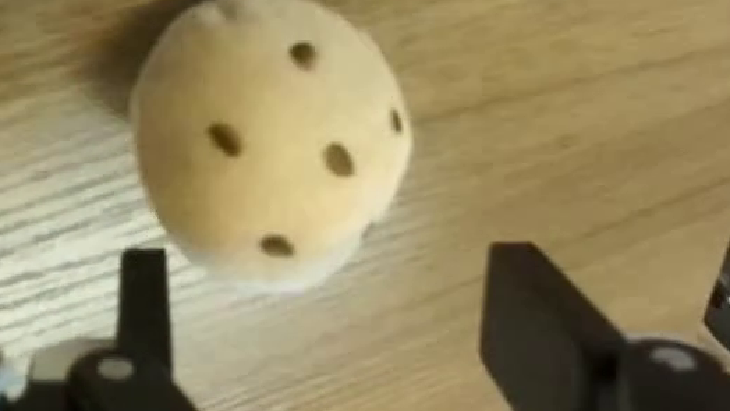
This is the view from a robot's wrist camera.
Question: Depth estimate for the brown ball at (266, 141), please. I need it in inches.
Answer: 5.9 in.

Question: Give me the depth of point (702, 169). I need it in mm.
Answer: 280 mm.

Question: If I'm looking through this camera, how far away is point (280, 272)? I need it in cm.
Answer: 16.2 cm.

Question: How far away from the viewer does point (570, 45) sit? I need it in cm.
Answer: 22.4 cm.

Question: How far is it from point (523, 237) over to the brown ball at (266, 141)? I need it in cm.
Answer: 12.0 cm.

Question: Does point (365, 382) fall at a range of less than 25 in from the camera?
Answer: Yes.

